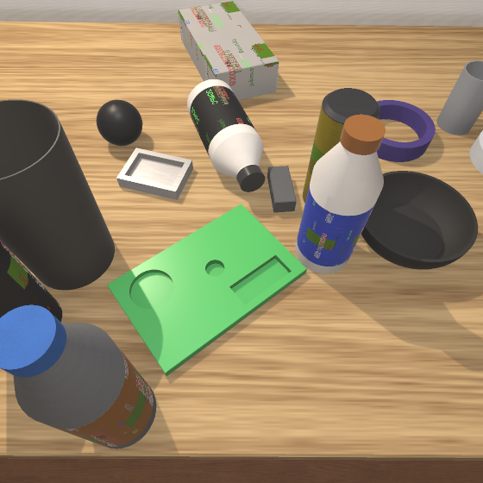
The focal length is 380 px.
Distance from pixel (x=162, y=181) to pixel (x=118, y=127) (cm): 8.6 centimeters
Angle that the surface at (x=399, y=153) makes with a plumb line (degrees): 0°
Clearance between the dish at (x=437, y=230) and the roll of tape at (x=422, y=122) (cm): 5.6 centimeters
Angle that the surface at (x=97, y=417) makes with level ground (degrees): 90°
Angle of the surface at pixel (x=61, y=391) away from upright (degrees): 23°
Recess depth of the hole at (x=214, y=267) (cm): 0.8 centimeters
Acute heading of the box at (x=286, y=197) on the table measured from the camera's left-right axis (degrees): 85°
